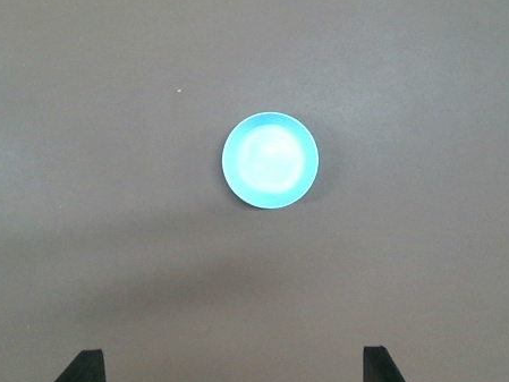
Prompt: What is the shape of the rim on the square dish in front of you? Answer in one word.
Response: Round

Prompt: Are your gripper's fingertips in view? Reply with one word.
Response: Yes

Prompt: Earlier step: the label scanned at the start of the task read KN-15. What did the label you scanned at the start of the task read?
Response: It read KN-15.

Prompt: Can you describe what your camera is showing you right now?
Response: I'm looking down at a plain grey-brown surface with a single round, light blue dish on it, which looks empty. Two dark fingertips of my gripper show at the bottom edge of the view. There are soft shadows and faint reflections on the surface.

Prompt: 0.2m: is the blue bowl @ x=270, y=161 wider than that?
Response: No.

